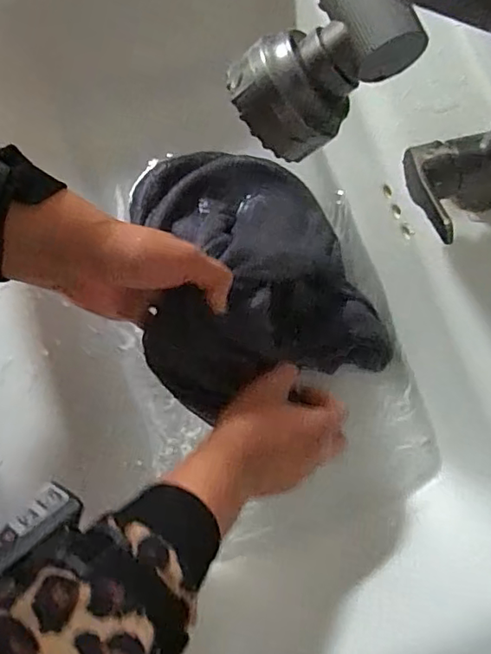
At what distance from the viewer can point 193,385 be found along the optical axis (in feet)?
1.50

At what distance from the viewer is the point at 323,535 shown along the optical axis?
0.52 meters

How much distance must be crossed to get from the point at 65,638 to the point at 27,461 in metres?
0.19

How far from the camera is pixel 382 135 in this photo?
1.595 ft

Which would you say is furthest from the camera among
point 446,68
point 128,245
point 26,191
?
point 446,68

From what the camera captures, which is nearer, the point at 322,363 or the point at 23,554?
the point at 23,554

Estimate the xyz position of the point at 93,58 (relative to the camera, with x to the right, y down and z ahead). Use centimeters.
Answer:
(-14.8, -26.1, 51.7)

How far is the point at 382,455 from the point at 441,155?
0.29 metres

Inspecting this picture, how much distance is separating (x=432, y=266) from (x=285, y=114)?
0.980 ft

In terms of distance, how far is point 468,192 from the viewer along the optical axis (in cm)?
45.1

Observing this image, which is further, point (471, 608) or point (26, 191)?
point (471, 608)

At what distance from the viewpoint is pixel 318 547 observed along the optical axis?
51.6 cm

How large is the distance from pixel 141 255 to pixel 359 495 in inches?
12.47

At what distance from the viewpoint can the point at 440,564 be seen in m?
0.49

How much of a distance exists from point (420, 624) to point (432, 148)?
361 millimetres

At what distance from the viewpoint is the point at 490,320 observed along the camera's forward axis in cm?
45.6

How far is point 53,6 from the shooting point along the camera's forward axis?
0.49 metres

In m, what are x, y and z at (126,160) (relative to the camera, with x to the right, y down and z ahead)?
(-0.122, -0.170, 0.551)

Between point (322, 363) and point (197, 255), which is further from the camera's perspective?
point (322, 363)

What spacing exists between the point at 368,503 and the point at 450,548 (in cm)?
7.4

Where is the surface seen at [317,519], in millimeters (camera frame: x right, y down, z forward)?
(62, 170, 531)

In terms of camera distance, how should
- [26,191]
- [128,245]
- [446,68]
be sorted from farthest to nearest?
1. [446,68]
2. [128,245]
3. [26,191]

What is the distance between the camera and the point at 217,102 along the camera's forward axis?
0.55 meters
